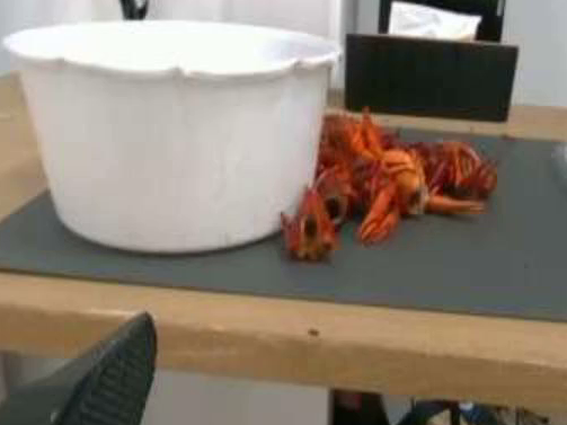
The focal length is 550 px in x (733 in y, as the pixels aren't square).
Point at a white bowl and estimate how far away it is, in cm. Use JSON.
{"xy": [178, 127], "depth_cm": 30.5}
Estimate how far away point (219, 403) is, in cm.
111.1
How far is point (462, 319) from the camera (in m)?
0.31
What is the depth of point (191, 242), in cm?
34.0
